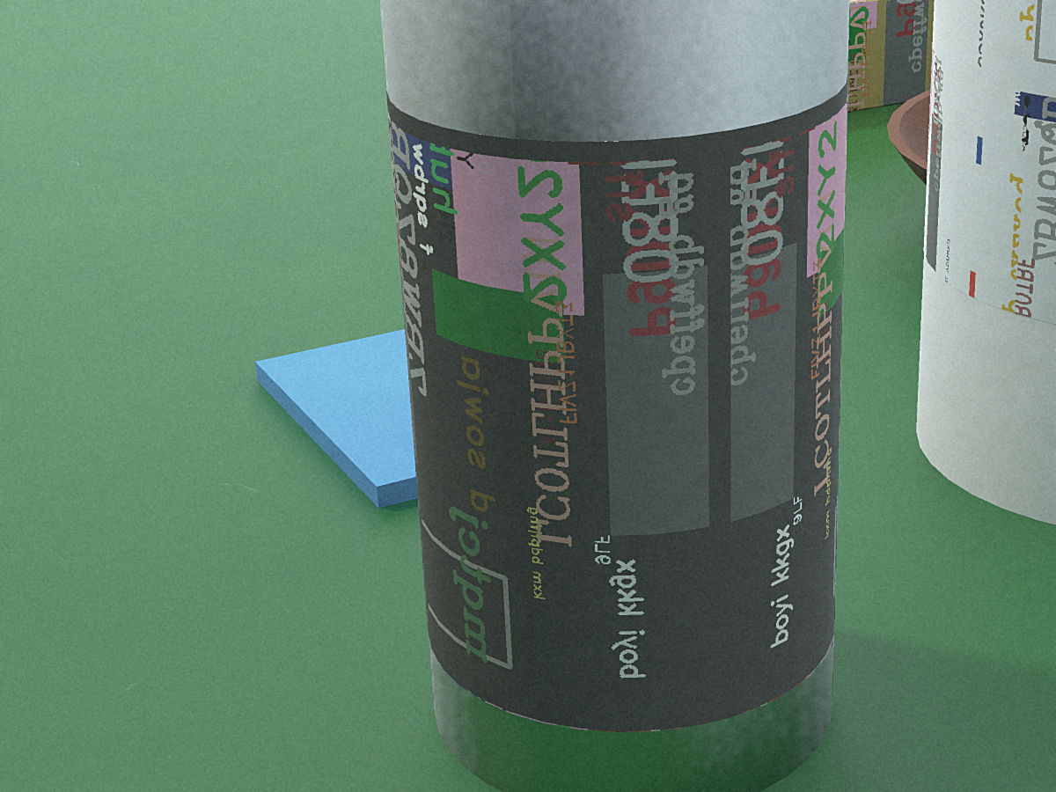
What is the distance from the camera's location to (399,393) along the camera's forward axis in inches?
16.02

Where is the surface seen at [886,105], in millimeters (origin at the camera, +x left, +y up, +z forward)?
(-120, 97, 621)

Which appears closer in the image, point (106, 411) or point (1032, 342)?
point (1032, 342)

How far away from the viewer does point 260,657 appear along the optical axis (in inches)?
12.51

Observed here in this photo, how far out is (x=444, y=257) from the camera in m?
0.25

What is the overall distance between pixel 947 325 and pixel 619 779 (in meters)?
0.13

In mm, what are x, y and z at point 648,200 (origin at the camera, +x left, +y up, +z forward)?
(-15, 25, 234)

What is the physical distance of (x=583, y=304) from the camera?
0.24 metres

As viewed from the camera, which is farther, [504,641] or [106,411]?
[106,411]

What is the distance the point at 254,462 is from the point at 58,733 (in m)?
0.10

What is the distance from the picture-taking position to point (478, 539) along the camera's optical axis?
0.26m

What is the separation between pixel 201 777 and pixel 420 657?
46mm

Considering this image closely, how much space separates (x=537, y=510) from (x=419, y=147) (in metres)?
0.05

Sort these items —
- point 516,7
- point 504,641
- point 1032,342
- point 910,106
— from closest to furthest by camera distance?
point 516,7 < point 504,641 < point 1032,342 < point 910,106

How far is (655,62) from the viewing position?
227mm

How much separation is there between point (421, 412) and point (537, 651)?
0.125 feet

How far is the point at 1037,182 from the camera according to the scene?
12.89 inches

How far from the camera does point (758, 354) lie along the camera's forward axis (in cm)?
24.8

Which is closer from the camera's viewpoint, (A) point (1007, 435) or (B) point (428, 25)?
(B) point (428, 25)

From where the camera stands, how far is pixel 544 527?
256 millimetres

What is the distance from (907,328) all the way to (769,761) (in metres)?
0.19

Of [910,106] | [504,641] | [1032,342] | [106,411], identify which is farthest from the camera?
[910,106]

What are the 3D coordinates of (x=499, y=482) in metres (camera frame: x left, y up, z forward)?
(0.004, -0.012, 0.257)
